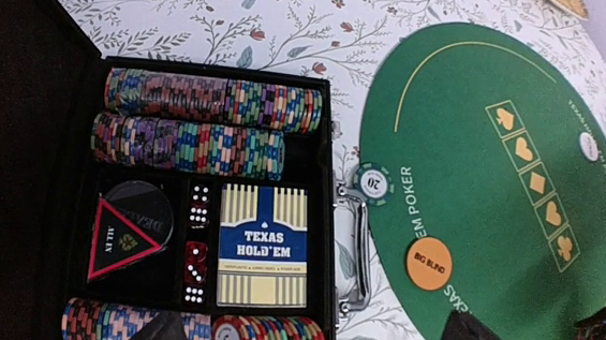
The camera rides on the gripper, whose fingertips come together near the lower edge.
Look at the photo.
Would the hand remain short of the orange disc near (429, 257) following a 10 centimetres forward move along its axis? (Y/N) Y
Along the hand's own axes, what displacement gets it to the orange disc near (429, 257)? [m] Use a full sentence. The hand-frame displacement from the fingertips to the orange disc near (429, 257) is 0.105 metres right, 0.138 metres down and 0.178 metres forward.
